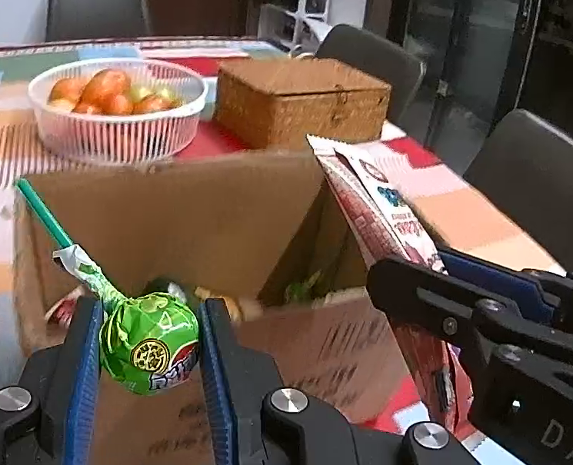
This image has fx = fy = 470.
How far does the wicker box at (x=302, y=108) lie from the point of view of this shot (m)? 0.639 m, roughly.
I'd like the distance from the camera to the cardboard box at (x=202, y=224). I need it in m. About 0.333 m.
Let me know whether the lollipop at (x=150, y=344) is farther from the camera than 0.04 m. Yes or no? Yes.
Depth difference? the spot at (x=127, y=280) vs. the spot at (x=408, y=260). I need it in m. Estimated 0.181 m.
